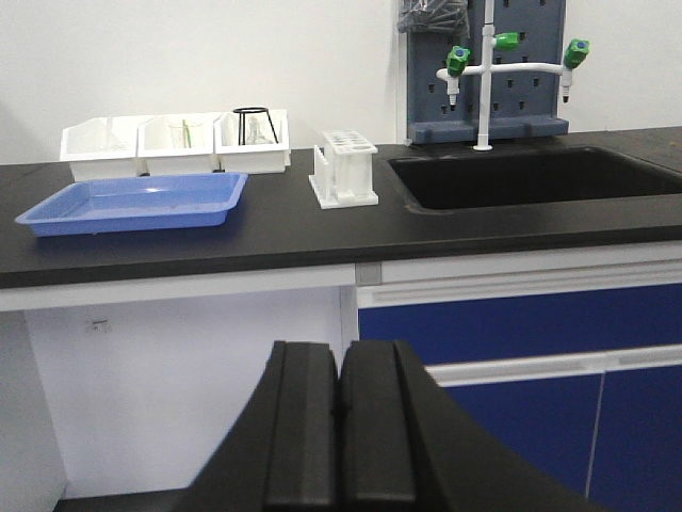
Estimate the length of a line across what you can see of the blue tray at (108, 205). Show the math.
Actual size ≈ 32.9 cm
Edge pixels: (28, 210), (239, 197)
Size in the image = √((239 - 28)² + (210 - 197)²) = 211 px
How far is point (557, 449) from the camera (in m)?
0.89
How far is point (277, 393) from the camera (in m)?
0.10
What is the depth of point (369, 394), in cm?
9.8
